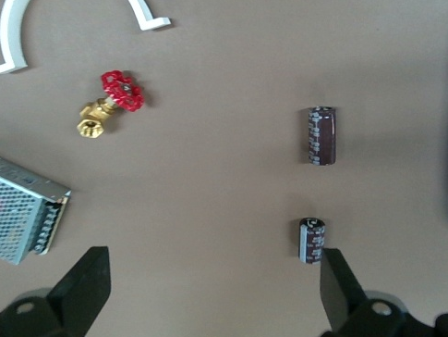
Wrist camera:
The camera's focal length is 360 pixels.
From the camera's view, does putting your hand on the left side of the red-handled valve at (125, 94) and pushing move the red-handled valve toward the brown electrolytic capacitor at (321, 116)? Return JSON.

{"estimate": "yes"}

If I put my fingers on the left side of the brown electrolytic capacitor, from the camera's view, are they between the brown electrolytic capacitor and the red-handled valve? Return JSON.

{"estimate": "yes"}

